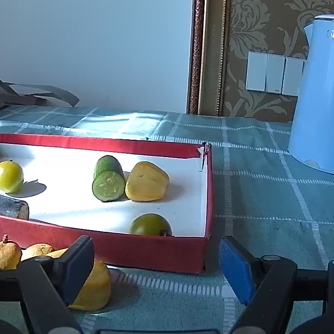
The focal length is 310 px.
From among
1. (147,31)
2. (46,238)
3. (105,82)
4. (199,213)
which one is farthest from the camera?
(105,82)

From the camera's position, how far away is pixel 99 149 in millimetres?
402

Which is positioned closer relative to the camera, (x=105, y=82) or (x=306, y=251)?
(x=306, y=251)

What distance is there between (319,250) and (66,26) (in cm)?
78.9

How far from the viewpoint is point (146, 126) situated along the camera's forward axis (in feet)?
1.894

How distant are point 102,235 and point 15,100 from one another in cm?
60.2

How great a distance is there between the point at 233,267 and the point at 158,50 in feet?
2.344

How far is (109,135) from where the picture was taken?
1.699ft

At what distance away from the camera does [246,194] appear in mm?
354

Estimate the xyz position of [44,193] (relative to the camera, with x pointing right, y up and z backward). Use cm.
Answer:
(-13.3, -2.9, -32.4)

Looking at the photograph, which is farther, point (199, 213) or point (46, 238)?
point (199, 213)

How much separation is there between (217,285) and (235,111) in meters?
0.564

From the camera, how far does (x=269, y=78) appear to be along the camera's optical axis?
68.5 centimetres

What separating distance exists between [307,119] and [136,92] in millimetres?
469

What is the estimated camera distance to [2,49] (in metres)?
0.807

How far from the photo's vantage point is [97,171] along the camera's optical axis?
316 mm

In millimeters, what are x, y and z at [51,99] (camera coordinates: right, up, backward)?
(-260, 153, -666)

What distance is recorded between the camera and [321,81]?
41.5 centimetres

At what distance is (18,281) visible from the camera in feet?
0.250

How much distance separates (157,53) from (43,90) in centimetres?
29.0

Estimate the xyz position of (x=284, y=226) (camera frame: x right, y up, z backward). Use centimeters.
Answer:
(11.5, -5.9, -29.3)

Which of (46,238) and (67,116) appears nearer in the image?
(46,238)

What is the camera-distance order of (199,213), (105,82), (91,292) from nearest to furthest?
(91,292) < (199,213) < (105,82)
